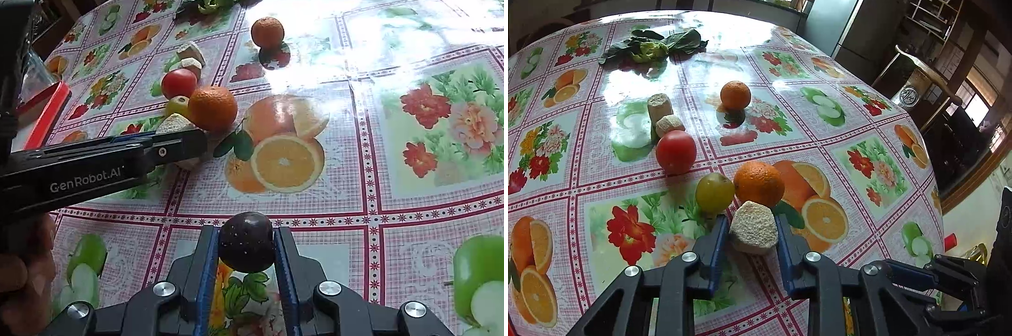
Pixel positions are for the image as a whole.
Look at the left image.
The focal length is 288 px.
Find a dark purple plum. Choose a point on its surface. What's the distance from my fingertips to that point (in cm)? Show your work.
Where the fingertips would meet: pixel (246, 239), depth ≈ 12.9 cm
Dark purple plum: pixel (247, 241), depth ≈ 11.2 cm
Forward = object depth − fingertip depth = 11.2 − 12.9 = -1.7 cm
Right of the fingertips ≈ 0.0 cm
Down from the fingertips ≈ -0.4 cm
Distance = √(forward² + right² + down²) = √((-1.7)² + 0.0² + (-0.4)²) = 1.7 cm
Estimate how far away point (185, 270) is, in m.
0.090
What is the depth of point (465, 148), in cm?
13.3
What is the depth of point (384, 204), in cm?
14.1
